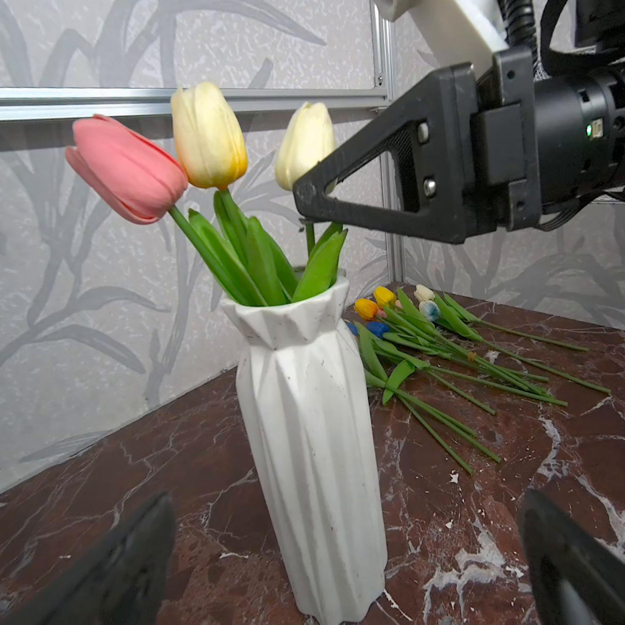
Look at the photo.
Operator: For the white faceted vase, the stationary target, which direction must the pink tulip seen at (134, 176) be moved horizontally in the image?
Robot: right
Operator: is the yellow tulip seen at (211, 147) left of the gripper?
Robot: yes
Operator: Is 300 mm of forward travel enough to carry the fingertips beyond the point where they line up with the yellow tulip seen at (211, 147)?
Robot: yes
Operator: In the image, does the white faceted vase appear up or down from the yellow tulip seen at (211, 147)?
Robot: down
